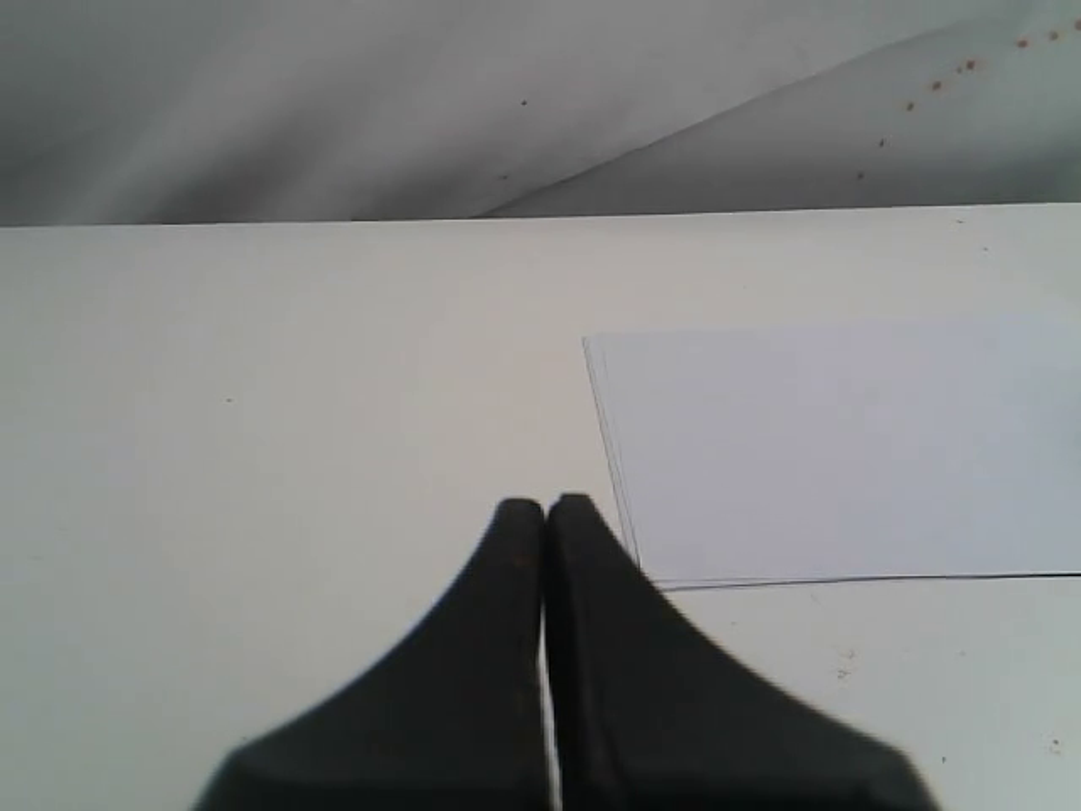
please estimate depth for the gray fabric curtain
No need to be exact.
Somewhere near 68cm.
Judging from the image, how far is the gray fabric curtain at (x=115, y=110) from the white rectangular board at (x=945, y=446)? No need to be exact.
It's about 65cm.
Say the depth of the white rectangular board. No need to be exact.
Looks like 43cm.
